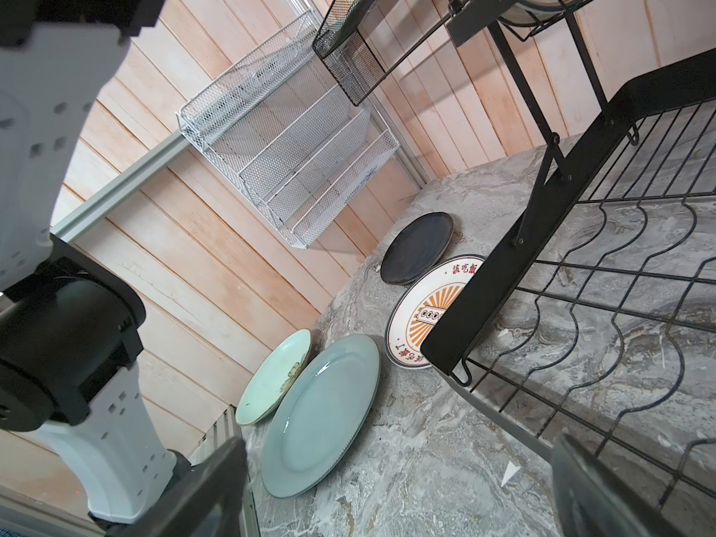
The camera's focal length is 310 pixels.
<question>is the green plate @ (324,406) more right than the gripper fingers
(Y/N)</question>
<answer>N.</answer>
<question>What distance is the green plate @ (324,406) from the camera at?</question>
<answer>0.459 meters.</answer>
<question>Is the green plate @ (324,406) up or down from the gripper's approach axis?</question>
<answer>Down.</answer>
